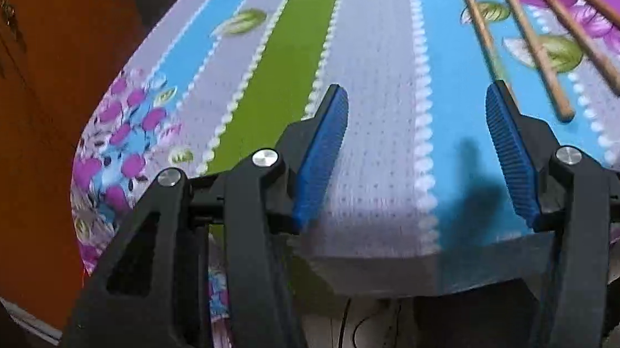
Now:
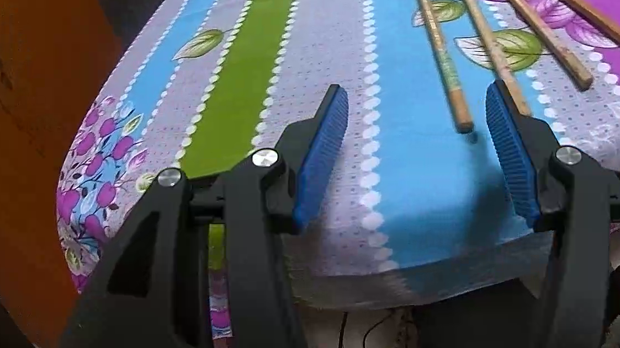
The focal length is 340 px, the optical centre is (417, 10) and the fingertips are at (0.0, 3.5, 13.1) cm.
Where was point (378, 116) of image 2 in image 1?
[430, 105]
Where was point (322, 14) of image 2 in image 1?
[368, 4]
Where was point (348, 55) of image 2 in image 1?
[397, 46]
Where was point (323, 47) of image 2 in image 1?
[370, 36]
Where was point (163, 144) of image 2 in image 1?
[200, 119]
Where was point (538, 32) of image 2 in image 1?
[579, 40]
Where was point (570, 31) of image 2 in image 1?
[607, 41]
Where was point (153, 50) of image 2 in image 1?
[187, 25]
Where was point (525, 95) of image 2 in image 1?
[567, 96]
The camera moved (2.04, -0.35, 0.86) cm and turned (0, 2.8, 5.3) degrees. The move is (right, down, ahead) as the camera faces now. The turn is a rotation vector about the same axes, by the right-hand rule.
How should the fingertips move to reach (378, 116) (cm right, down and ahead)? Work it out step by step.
Match in image 1: (430, 105)
Lens distortion: small
Corrected for the turn = (430, 105) rotated by (0, -2.8, -5.3) degrees = (422, 104)
Disparity in x = 422 − 378 = 44 px
Pixels from centre = 422 − 417 = 5 px
Depth = (focal length × move right − pixels from centre × move ahead) / disparity = (340 × 2.04 − 5 × 0.86) / 44 = (693.6 − 4.3) / 44 = 689.3 / 44 = 15.7 cm
Right of the camera ≈ -1.9 cm
Down from the camera ≈ 5.1 cm
From the fingertips = (right, down, depth) − fingertips = (-1.9, 5.1, 15.7) − (0.0, 3.5, 13.1) = (-1.9, 1.6, 2.6) cm
Between the fingers? no
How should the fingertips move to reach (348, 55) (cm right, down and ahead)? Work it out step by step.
Match in image 1: (397, 46)
Lens distortion: small
Corrected for the turn = (397, 46) rotated by (0, -2.8, -5.3) degrees = (384, 49)
Disparity in x = 384 − 348 = 36 px
Pixels from centre = 384 − 417 = -33 px
Depth = (focal length × move right − pixels from centre × move ahead) / disparity = (340 × 2.04 − (-33) × 0.86) / 36 = (693.6 − (-28.38)) / 36 = 721.98 / 36 = 20.1 cm
Right of the camera = (x − centre x) × depth / focal length = (348 − 417) × 20.1 / 340 = -4.1 cm
Down from the camera = (y − centre y) × depth / focal length = (55 − 10) × 20.1 / 340 = 2.7 cm
From the fingertips = (right, down, depth) − fingertips = (-4.1, 2.7, 20.1) − (0.0, 3.5, 13.1) = (-4.1, -0.8, 7.0) cm
Between the fingers? no
